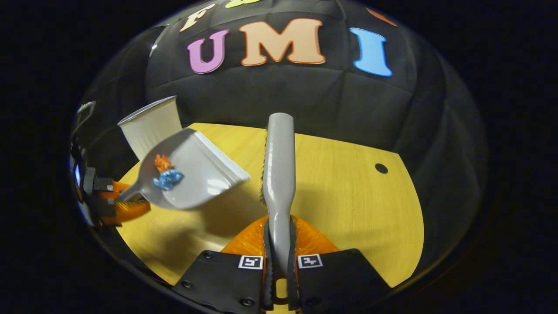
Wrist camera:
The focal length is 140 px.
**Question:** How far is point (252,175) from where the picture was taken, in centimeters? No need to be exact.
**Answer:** About 35cm from the camera.

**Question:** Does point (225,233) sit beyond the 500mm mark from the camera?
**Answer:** no

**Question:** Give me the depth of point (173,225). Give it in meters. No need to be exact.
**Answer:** It's about 0.23m away.

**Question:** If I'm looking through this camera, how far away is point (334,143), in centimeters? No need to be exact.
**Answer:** 46cm from the camera.

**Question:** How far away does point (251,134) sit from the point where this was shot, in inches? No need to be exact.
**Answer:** That's 20in.

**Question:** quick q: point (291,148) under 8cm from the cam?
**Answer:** no

